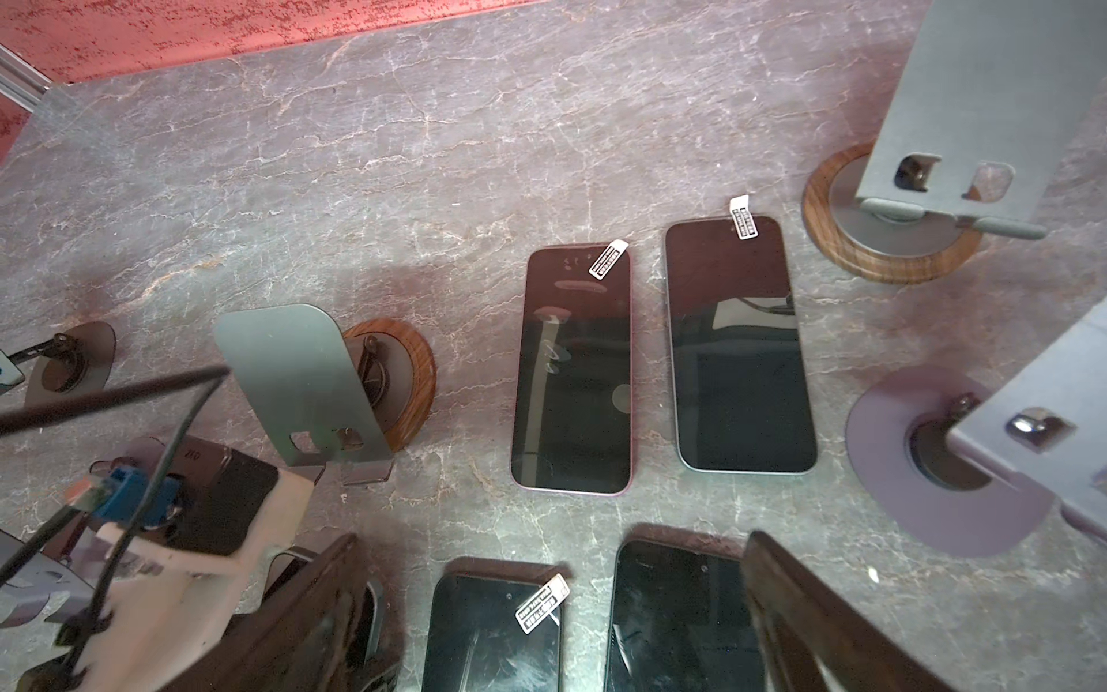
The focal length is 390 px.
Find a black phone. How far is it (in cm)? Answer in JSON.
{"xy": [482, 654], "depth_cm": 20.1}
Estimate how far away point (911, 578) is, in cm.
18.4
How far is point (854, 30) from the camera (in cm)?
29.4
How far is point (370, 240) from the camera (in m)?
0.313
